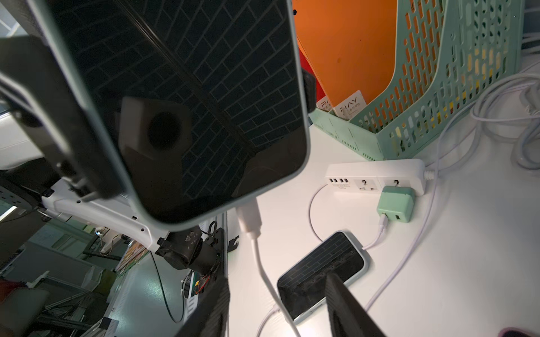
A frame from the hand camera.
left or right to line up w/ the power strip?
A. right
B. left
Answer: A.
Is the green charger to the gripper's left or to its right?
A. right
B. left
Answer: A.
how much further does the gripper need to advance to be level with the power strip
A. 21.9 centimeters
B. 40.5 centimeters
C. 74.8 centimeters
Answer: A.
